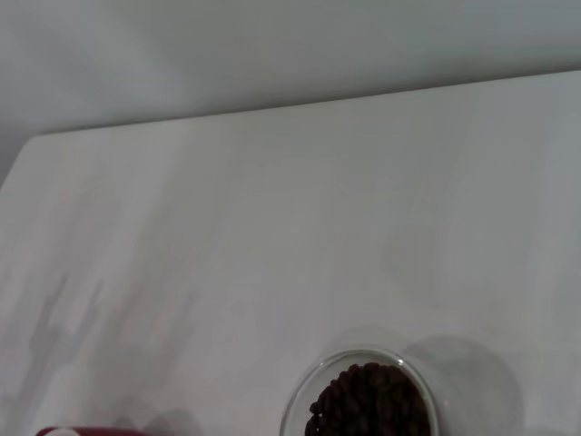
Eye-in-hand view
Input: What's the distance from my viewpoint to the surface at (51, 302)?
Output: 59.3 centimetres
Input: Could you estimate how far the surface at (235, 173) is from the camera?
Output: 51.5 centimetres
Input: How far back from the lens is the surface at (32, 128)?
Output: 79.4 centimetres
Input: Camera-to-surface at (436, 385) range?
Output: 32.6 centimetres
Input: Between the surface at (51, 302) and the surface at (32, 128), how far is it?
Output: 31.9 centimetres
Input: Which sits further from the lens, the surface at (216, 143) or the surface at (551, 219)?
Output: The surface at (216, 143)
Input: Estimate the camera's range to the surface at (327, 84).
Output: 48.5 centimetres
